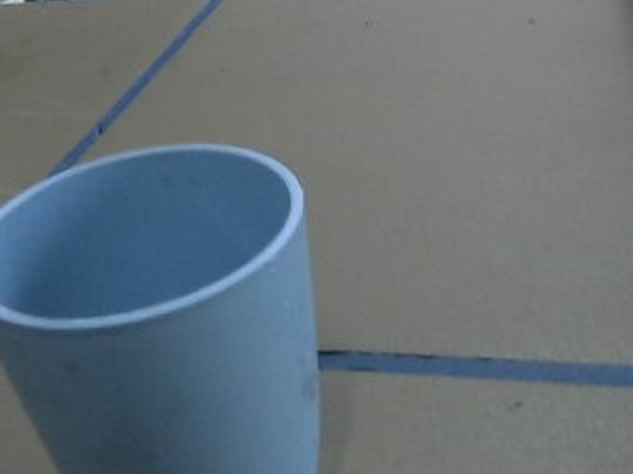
[request] Can you see whether pixel (515, 339) or pixel (573, 39) is farther from the camera?
[reply] Pixel (573, 39)
[request] What's the z-distance of pixel (531, 465) from the camera? No need to be exact.
[reply] Roughly 27 cm
[request] Could you check which is nearer to the camera, pixel (615, 121) or pixel (43, 93)?
[reply] Pixel (615, 121)
[request] From where this photo was taken, how far away is pixel (439, 317)? No need to be exact.
[reply] Roughly 34 cm
[request] Tell me how far into the scene pixel (595, 369) sits, measured from the camera. No need to be exact.
[reply] Roughly 31 cm
